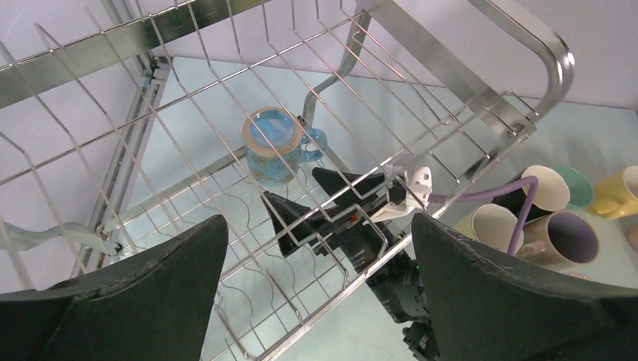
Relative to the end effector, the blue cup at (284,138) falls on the left.
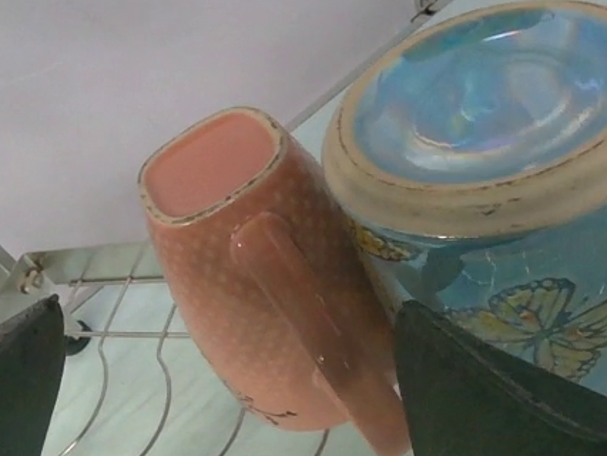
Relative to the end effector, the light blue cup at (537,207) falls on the right.
